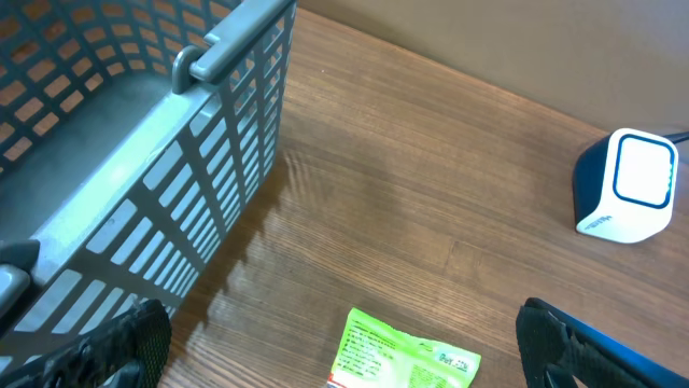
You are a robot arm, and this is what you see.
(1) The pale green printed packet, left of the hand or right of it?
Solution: right
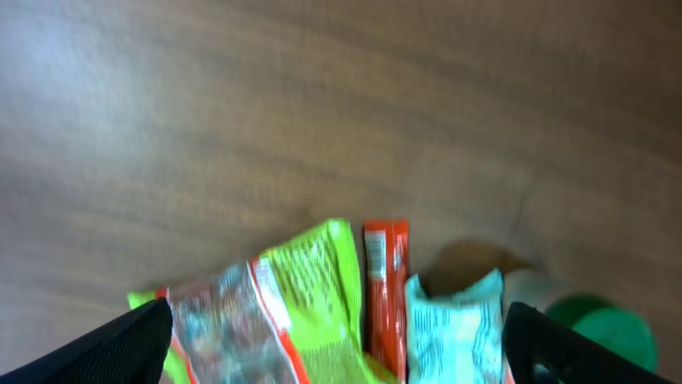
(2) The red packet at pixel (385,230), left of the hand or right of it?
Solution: right
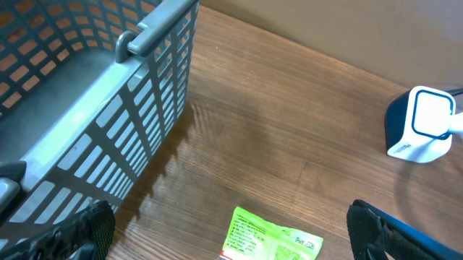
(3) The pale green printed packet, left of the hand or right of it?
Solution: right
